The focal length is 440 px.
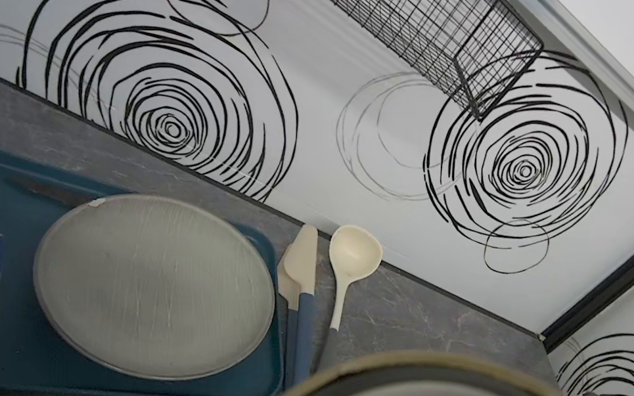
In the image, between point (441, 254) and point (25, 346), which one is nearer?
point (25, 346)

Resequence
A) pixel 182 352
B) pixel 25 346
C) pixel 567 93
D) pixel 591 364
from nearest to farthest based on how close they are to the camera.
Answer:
pixel 25 346 → pixel 182 352 → pixel 567 93 → pixel 591 364

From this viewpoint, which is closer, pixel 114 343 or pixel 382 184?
pixel 114 343

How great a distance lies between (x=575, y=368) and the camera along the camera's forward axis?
0.750m

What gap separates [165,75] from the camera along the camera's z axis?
0.612 metres

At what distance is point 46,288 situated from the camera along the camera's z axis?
410 millimetres

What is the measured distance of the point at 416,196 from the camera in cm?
67.7

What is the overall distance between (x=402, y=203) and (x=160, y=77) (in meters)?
0.360

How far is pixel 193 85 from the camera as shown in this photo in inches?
24.26

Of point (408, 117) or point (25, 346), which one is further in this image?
point (408, 117)

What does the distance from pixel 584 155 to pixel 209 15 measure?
54.7cm

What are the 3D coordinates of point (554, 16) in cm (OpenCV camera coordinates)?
(28.4, -20.4, 48.3)

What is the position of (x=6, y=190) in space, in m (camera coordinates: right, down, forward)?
(-0.269, -0.005, 0.481)

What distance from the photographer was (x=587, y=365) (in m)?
0.729

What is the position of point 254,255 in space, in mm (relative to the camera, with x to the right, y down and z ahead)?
(-64, 64, 537)

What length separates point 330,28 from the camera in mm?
564

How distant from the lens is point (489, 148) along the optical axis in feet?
2.044

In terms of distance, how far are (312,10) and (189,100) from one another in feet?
0.635

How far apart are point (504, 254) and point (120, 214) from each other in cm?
56.7

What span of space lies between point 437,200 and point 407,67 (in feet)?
0.680

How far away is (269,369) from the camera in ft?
1.521

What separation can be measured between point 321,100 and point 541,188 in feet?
1.203

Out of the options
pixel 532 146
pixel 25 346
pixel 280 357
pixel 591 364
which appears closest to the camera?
pixel 25 346
